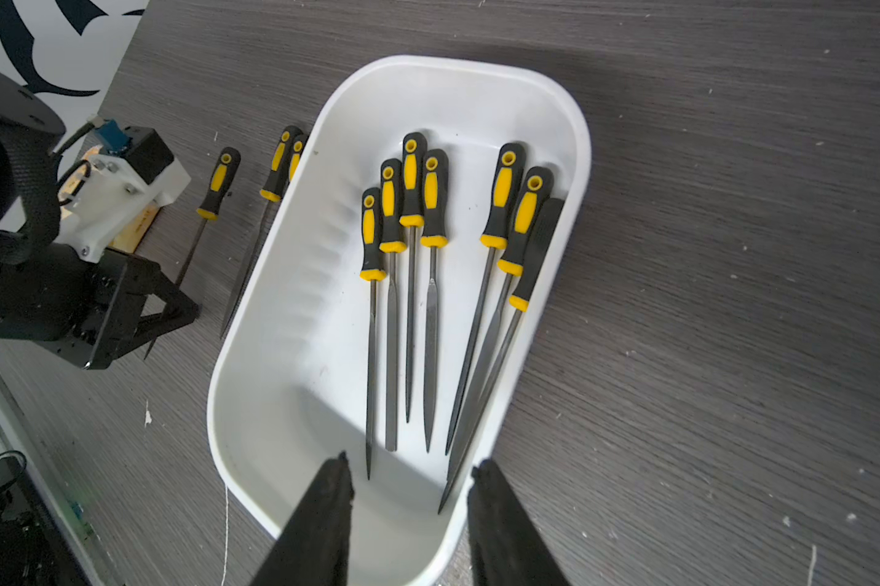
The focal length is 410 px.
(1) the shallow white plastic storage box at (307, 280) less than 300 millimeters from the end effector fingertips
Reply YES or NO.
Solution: YES
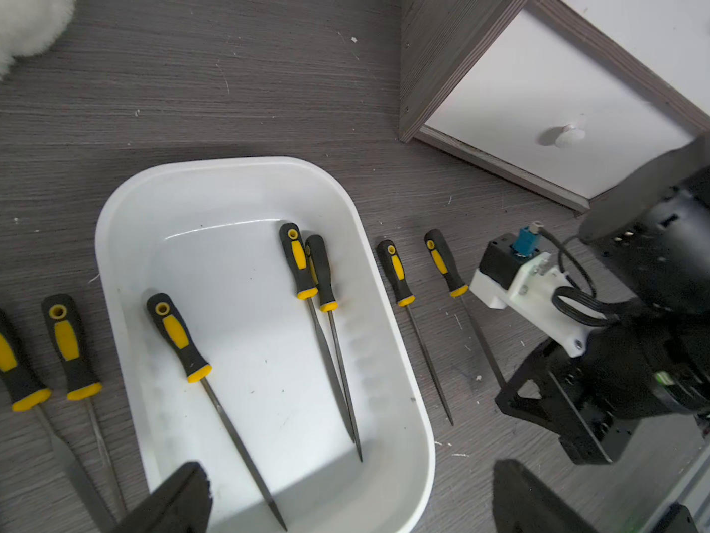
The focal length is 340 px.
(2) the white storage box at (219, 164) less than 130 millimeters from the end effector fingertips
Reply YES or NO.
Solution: NO
